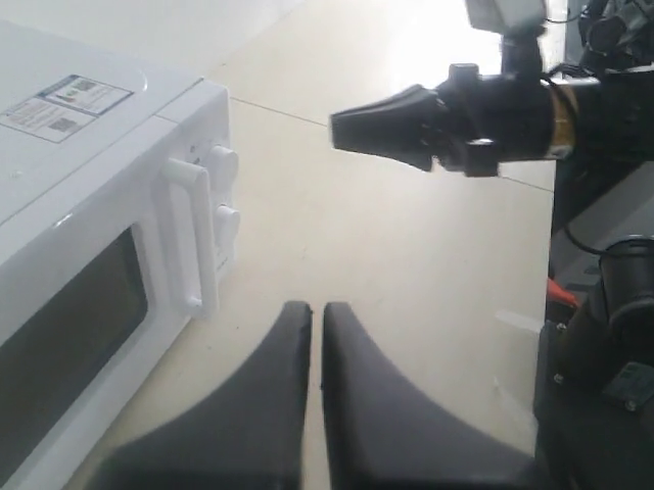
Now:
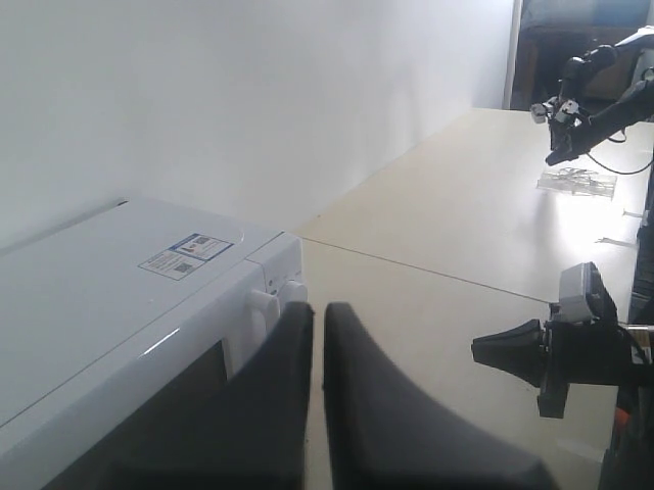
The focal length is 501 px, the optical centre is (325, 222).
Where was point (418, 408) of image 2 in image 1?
on the gripper
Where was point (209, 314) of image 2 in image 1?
[113, 194]
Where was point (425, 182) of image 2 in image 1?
[344, 31]
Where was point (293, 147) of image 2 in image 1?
out of view
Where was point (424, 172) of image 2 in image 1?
[342, 18]
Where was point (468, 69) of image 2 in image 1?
out of view
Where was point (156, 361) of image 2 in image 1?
[40, 263]
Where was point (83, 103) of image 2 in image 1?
out of view
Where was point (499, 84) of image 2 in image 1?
out of view
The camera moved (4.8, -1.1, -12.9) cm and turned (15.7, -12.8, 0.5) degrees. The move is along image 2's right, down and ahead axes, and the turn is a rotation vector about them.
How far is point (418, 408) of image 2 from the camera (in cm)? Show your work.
Match in image 1: it moves with the camera, so can't triangulate
Estimated depth: about 7.2 cm
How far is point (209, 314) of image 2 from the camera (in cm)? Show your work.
Match in image 1: (113, 194)
Lens distortion: small
Without the rotation = (113, 194) rotated by (-15.7, 12.8, -0.5) degrees = (233, 332)
Disparity in x = 233 - 209 = 24 px
Pixels from centre = 233 - 325 = -92 px
Depth = (focal length * move right - pixels from centre * move ahead) / disparity = (501 * 4.8 - (-92) * (-12.9)) / 24 = (2404.8 - 1186.8) / 24 = 1218 / 24 = 50.8 cm
